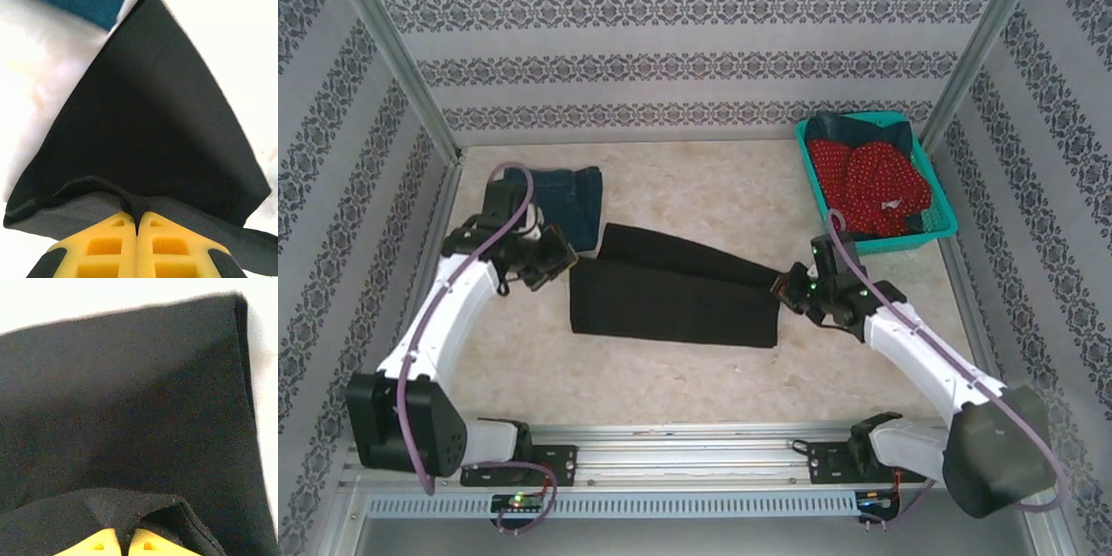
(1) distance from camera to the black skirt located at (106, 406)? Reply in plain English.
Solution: That's 225 millimetres.
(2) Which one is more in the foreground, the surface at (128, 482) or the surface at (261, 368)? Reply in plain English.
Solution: It's the surface at (261, 368).
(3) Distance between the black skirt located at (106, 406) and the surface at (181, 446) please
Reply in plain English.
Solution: 65 millimetres or so.
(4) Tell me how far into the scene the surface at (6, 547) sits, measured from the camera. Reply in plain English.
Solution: Somewhere near 152 millimetres.
